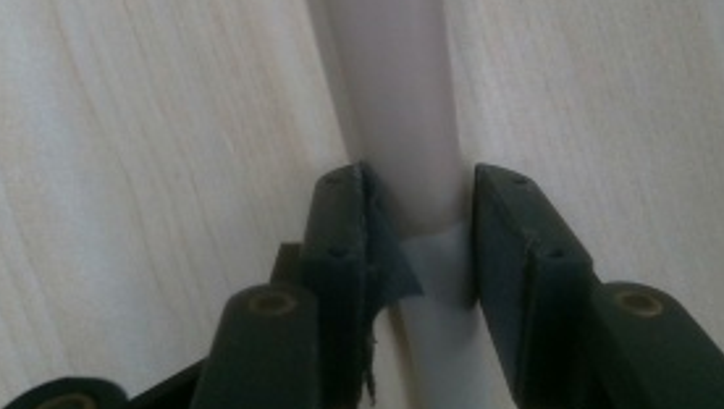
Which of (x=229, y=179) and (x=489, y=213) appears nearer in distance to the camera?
(x=489, y=213)

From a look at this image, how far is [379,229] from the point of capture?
0.10m

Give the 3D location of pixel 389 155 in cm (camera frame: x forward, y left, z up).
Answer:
(9.3, -0.4, 0.8)

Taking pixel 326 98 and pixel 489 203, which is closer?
pixel 489 203

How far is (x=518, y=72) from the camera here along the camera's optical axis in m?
0.11

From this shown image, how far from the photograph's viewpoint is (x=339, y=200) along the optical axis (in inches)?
3.42

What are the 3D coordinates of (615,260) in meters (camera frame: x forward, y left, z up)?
(0.121, -0.054, -0.012)

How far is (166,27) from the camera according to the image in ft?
0.36

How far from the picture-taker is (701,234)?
0.12 metres

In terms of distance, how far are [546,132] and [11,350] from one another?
0.389ft

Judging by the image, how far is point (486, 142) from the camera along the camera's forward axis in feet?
0.38

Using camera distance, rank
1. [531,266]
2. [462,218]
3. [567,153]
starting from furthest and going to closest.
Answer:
[567,153] → [462,218] → [531,266]

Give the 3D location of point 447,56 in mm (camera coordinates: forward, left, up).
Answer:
(108, -16, 28)

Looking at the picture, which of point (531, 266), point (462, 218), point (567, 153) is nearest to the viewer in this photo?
point (531, 266)

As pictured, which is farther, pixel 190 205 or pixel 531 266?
pixel 190 205

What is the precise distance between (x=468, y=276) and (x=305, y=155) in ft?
0.13

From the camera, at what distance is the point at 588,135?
0.12 meters

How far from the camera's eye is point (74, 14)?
10.8cm

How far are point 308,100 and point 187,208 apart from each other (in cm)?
3.3

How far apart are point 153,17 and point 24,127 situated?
0.110ft

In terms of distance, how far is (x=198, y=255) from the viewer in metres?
0.12
